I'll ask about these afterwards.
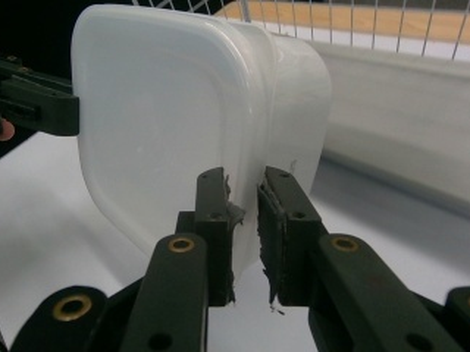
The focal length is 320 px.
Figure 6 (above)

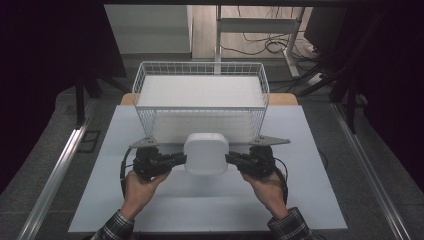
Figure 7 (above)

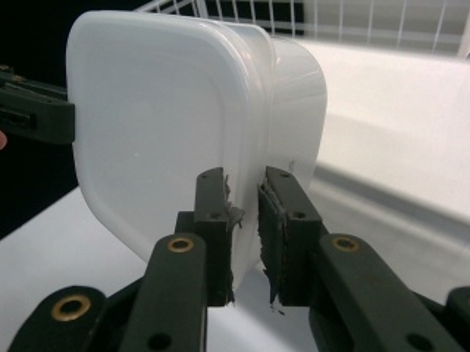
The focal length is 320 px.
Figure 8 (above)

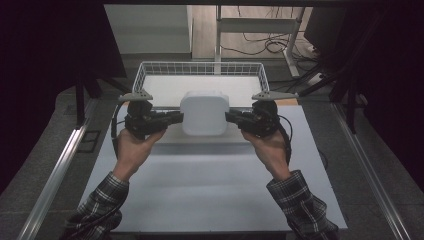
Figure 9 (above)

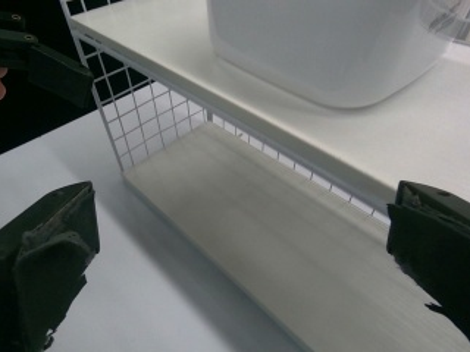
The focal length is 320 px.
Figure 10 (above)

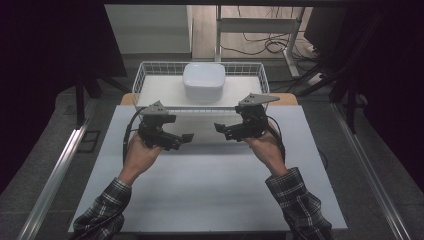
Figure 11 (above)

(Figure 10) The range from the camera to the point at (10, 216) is 37 centimetres.
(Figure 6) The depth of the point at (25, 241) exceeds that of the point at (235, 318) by 10 centimetres.
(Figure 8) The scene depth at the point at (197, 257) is 6 centimetres.
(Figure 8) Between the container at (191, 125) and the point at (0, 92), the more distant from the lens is the point at (0, 92).
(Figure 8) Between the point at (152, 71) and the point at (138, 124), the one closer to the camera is the point at (152, 71).
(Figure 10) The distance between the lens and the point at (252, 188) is 38 centimetres.
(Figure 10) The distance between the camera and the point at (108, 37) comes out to 23 centimetres.
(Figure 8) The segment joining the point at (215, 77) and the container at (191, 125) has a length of 3 centimetres.
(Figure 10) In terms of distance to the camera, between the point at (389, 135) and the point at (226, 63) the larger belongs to the point at (226, 63).
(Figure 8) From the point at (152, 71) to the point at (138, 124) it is 3 centimetres.
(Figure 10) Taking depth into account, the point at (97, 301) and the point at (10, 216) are 17 centimetres apart.
